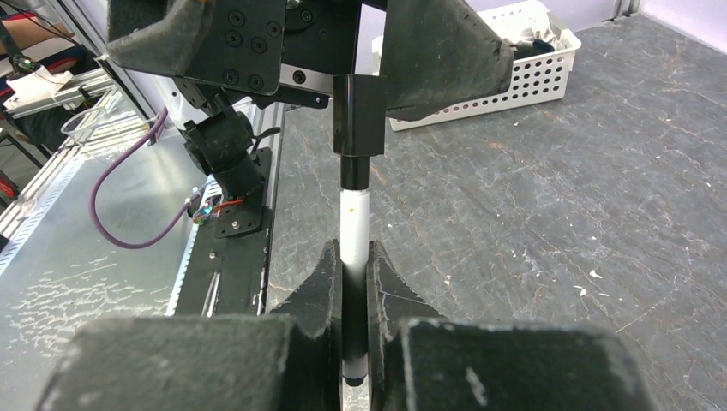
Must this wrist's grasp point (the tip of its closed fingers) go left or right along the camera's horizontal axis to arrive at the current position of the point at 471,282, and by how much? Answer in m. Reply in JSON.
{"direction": "right", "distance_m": 0.117}

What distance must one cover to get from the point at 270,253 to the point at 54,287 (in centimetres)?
34.0

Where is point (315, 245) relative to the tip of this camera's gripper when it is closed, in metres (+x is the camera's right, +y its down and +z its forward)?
(-0.059, 0.033, 0.331)

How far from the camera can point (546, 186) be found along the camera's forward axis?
0.455m

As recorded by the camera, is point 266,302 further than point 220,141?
No

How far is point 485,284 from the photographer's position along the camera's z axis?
0.385 metres

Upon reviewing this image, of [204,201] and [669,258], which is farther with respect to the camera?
[204,201]

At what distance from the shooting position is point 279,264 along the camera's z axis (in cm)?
47.3

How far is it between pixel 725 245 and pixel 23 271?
3.018 feet

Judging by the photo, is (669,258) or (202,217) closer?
(669,258)

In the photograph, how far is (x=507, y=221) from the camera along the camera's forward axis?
1.420 feet

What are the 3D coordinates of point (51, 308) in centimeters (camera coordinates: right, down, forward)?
(-43.2, 14.2, 51.2)

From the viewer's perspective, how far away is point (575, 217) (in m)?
0.415

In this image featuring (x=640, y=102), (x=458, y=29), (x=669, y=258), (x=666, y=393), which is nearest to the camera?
(x=458, y=29)

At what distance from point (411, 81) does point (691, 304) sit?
0.353 metres

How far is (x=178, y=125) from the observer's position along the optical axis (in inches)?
18.20

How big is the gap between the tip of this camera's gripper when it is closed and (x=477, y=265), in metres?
0.288

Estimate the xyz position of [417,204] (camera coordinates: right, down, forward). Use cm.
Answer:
(7.2, -0.3, 48.6)

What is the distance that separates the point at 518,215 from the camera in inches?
17.15

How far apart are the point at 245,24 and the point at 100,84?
4.085ft

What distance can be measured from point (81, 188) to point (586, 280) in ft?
2.852

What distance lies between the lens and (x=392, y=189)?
0.518 m

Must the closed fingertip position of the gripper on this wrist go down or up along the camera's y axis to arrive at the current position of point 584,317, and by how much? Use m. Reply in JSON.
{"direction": "down", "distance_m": 0.085}

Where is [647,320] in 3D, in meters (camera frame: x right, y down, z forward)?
(0.252, 0.101, 0.323)

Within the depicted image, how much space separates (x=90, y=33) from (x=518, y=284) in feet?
2.697

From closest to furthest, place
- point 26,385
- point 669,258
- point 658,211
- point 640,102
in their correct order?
point 669,258, point 658,211, point 26,385, point 640,102

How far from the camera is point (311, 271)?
1.488ft
